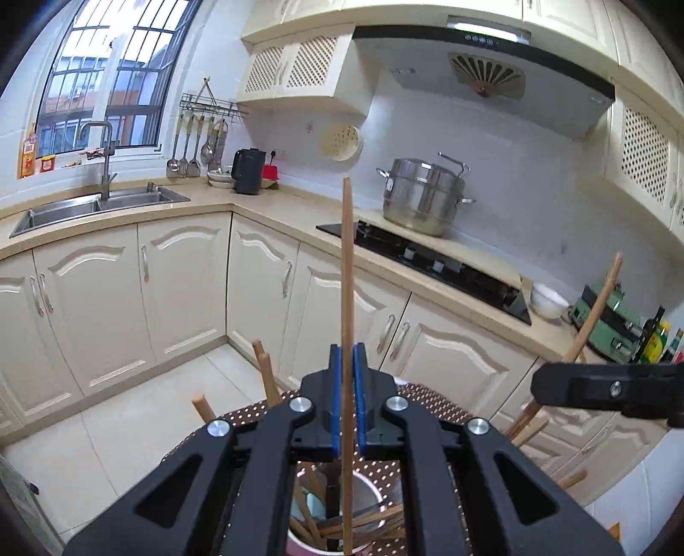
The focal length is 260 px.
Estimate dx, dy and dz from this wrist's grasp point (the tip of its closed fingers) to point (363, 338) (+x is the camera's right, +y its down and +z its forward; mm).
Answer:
(61, 130, 698)

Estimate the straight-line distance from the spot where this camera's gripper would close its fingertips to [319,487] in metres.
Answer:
0.13

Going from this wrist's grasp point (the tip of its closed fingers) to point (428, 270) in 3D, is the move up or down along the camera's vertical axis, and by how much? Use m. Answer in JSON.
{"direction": "up", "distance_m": 0.081}

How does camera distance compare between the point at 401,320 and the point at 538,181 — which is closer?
the point at 401,320

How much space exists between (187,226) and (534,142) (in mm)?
1506

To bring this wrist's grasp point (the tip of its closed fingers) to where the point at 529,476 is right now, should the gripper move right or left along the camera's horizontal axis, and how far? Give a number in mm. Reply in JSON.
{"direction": "right", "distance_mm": 47}

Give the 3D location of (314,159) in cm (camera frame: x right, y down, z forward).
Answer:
(-17.8, -75.4, 142.0)

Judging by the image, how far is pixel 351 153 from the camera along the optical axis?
1.26m

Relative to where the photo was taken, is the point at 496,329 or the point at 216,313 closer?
the point at 496,329

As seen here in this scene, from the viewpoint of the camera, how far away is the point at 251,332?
1.18 metres

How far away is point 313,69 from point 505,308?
1.29 meters

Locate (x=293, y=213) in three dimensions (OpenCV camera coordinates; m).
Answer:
(-0.212, -0.301, 1.040)

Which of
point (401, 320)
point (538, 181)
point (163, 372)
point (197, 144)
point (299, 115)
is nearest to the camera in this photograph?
point (401, 320)

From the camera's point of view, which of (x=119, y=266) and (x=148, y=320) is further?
(x=148, y=320)

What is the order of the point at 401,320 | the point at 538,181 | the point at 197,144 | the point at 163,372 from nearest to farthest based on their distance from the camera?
the point at 401,320
the point at 538,181
the point at 163,372
the point at 197,144

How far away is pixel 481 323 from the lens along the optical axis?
60.7 centimetres

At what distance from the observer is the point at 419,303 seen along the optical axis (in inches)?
27.39

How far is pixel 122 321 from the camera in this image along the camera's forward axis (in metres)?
0.74

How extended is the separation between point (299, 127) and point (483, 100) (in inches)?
42.38

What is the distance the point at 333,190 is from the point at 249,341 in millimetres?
925

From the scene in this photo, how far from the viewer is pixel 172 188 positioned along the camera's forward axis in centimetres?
108.0

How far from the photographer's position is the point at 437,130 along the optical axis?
1032 mm

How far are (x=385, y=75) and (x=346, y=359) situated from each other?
4.929 feet

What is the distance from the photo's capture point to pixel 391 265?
73.8 cm

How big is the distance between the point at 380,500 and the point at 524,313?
72.7 centimetres

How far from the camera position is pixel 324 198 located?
4.688 ft

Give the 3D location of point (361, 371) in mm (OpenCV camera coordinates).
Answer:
(7, 33, 99)
